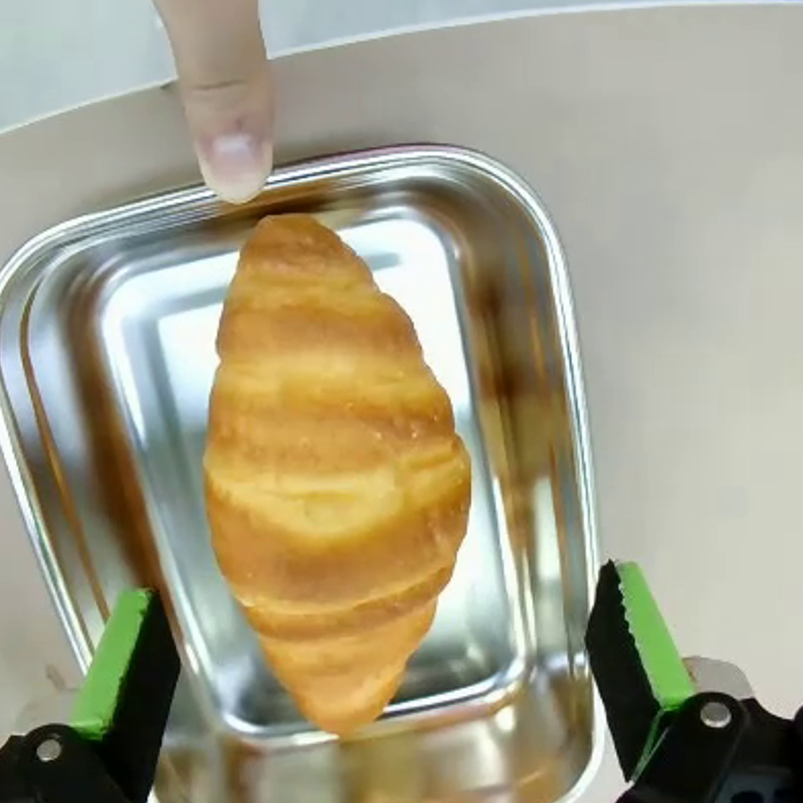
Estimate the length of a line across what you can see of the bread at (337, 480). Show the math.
True span ≈ 11.6 cm
Endpoints: (337, 234), (337, 734)
Apparent span = 734 − 234 = 500 px
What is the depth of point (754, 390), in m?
0.20
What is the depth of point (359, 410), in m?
0.14
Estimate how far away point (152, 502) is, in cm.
20.2
